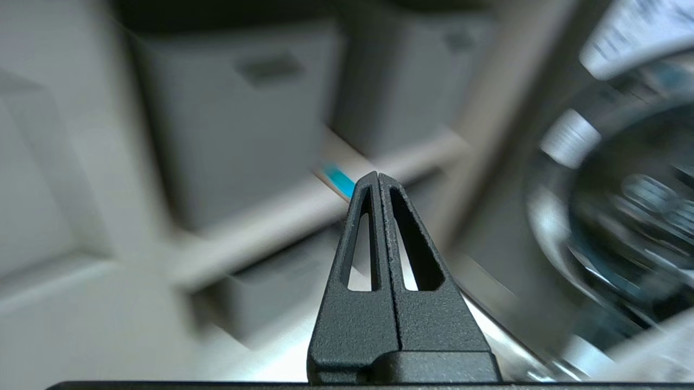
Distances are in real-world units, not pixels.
| est. distance point (195,223) to point (168,368) | 26 cm |
| closer one (point (216,247), point (399,94)) | point (216,247) |
| depth reading for point (518,215) | 84 cm |
| point (168,368) depth from viewpoint | 57 cm |
| point (195,223)/point (313,212) farther from lens | point (313,212) |
| point (221,200) distance from viewpoint | 52 cm |
| Distance (point (313,212), point (518,215)) | 52 cm |
